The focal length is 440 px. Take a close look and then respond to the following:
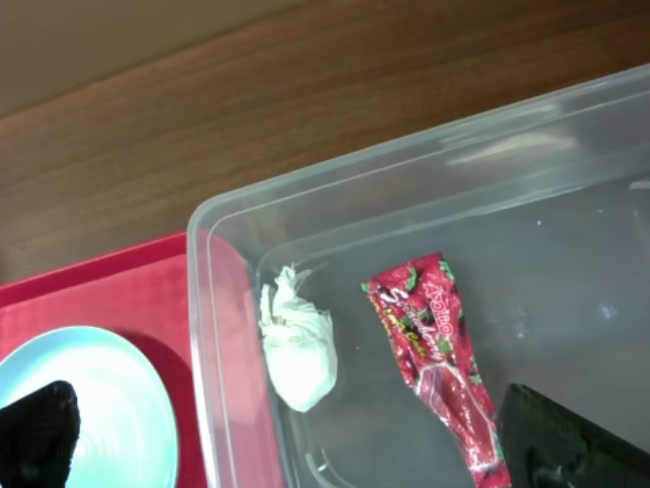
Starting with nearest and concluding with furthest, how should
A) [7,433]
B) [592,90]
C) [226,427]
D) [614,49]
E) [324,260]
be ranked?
1. [7,433]
2. [226,427]
3. [592,90]
4. [324,260]
5. [614,49]

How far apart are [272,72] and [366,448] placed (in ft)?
1.049

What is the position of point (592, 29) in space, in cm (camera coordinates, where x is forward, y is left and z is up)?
(35.8, -20.8, 16.8)

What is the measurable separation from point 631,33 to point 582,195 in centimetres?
14.9

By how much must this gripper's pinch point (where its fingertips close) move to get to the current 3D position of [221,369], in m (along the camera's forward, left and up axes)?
(0.117, 0.043, -0.027)

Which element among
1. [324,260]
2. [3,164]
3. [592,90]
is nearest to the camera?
[592,90]

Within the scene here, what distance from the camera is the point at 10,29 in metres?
0.370

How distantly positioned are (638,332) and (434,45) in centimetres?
26.2

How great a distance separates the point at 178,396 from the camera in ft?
0.990

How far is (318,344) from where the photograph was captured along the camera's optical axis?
0.264 m

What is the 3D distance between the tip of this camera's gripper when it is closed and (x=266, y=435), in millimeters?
188

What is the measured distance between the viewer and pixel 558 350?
0.275 metres

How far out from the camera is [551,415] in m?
0.081

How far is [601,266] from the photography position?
0.288 m

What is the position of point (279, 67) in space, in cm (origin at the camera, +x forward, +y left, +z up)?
(40.2, 4.2, 16.3)

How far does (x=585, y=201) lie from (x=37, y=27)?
18.58 inches

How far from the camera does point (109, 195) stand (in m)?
0.383

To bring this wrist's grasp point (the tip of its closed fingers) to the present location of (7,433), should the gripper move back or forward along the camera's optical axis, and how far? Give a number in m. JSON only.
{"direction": "back", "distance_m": 0.027}

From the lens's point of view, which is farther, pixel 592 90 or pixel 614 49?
pixel 614 49

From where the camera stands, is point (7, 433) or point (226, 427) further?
point (226, 427)

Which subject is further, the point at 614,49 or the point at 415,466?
the point at 614,49

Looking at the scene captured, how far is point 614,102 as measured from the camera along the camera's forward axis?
231mm

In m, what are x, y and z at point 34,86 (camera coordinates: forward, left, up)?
(0.430, 0.302, 0.165)

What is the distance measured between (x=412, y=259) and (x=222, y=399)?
164mm

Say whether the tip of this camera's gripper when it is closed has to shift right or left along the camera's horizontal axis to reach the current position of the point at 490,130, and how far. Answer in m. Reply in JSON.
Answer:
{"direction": "right", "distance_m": 0.091}

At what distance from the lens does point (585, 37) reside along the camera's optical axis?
0.356 metres

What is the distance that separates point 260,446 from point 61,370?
185mm
